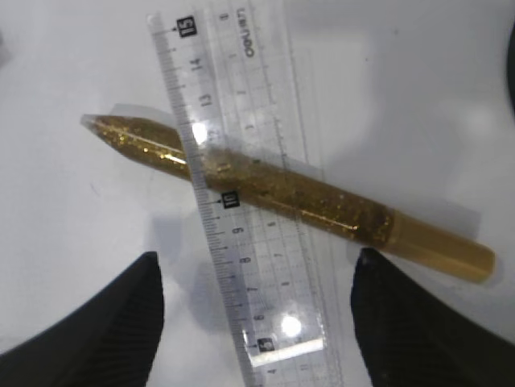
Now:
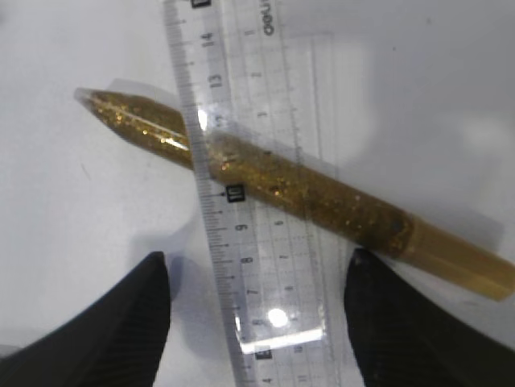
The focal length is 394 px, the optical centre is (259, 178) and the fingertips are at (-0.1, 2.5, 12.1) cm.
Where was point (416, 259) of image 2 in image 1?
[399, 249]
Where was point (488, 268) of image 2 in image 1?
[467, 254]
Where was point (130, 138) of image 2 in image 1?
[133, 156]
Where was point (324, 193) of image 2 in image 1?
[311, 194]
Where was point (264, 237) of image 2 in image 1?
[259, 238]
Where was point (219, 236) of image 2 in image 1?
[218, 240]
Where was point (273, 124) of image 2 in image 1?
[259, 135]
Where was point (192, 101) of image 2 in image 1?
[186, 119]
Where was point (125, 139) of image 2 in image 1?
[128, 157]
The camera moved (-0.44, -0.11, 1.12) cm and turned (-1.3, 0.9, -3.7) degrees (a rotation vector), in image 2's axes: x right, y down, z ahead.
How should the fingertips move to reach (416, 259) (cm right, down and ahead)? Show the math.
In image 1: (399, 249)
Lens distortion: small
Without the rotation = (399, 249) rotated by (1.3, -0.9, 3.7) degrees = (387, 248)
Disparity in x = 387 - 416 = -29 px
Pixels from centre = 387 - 259 = 128 px
Depth = (focal length · move right - pixels from centre · move ahead) / disparity = (394 · (-0.44) - 128 · 1.12) / (-29) = (-173.36 - 143.36) / (-29) = -316.72 / (-29) = 10.9 cm
Right of the camera = (x - centre x) · depth / focal length = (416 - 259) · 10.9 / 394 = 4.3 cm
Down from the camera = (y - centre y) · depth / focal length = (259 - 178) · 10.9 / 394 = 2.2 cm
From the fingertips = (right, down, depth) - fingertips = (4.3, 2.2, 10.9) - (-0.1, 2.5, 12.1) = (4.4, -0.3, -1.2) cm
If I closed now, would that point be between the fingertips? maybe
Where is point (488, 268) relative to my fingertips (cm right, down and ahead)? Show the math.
In image 1: (467, 254)
Lens distortion: small
Without the rotation = (467, 254) rotated by (1.3, -0.9, 3.7) degrees = (453, 257)
Disparity in x = 453 - 488 = -35 px
Pixels from centre = 453 - 259 = 194 px
Depth = (focal length · move right - pixels from centre · move ahead) / disparity = (394 · (-0.44) - 194 · 1.12) / (-35) = (-173.36 - 217.28) / (-35) = -390.64 / (-35) = 11.2 cm
Right of the camera = (x - centre x) · depth / focal length = (488 - 259) · 11.2 / 394 = 6.5 cm
Down from the camera = (y - centre y) · depth / focal length = (268 - 178) · 11.2 / 394 = 2.6 cm
From the fingertips = (right, down, depth) - fingertips = (6.5, 2.6, 11.2) - (-0.1, 2.5, 12.1) = (6.6, 0.1, -0.9) cm
If I closed now, would that point be between the fingertips? no
